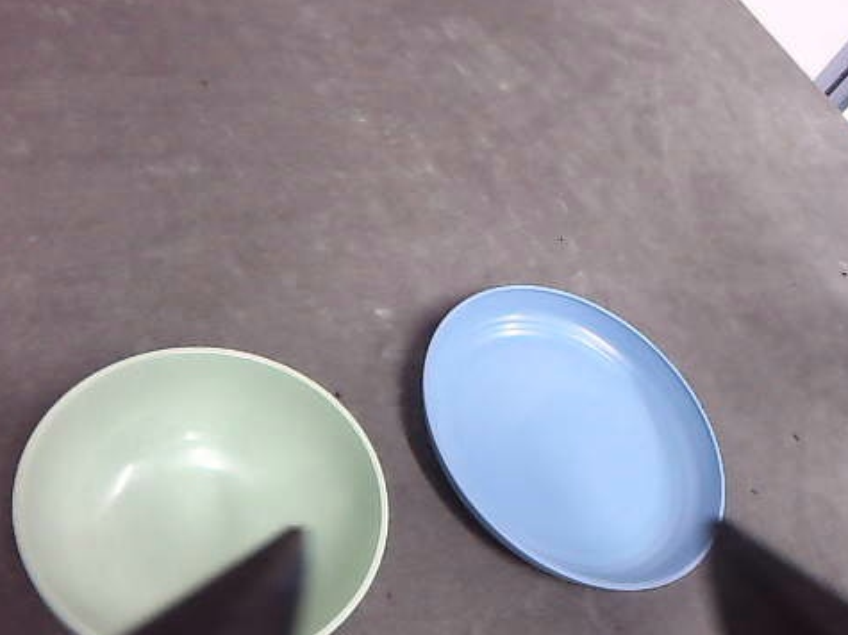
Q1. Would pulling the green bowl near (181, 455) to the left bring it closer to the centre of the photo?
A1. no

Q2. If a hand at the photo's centre retreats from the blue plate near (573, 437), does it go right or left?
A2. left

Q3. Would the part of the blue plate near (573, 437) survive a crop that discards the right half of the image?
A3. no

